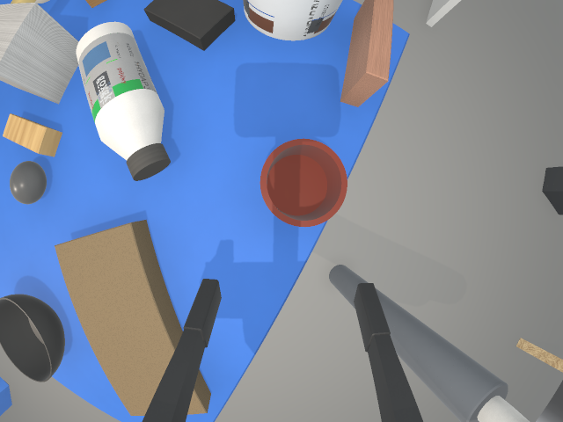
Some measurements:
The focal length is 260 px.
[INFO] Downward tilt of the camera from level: 84°
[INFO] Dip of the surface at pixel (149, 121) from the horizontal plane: 57°
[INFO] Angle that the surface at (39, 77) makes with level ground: 90°
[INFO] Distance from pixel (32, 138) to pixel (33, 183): 4.3 cm
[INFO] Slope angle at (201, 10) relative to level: 0°
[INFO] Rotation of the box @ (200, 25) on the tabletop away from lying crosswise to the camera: 37°
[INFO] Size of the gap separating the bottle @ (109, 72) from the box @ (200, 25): 2.4 cm
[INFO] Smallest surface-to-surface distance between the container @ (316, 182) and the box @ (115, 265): 9.5 cm
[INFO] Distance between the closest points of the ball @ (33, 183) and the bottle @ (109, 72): 7.9 cm
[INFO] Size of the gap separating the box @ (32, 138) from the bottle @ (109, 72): 5.3 cm
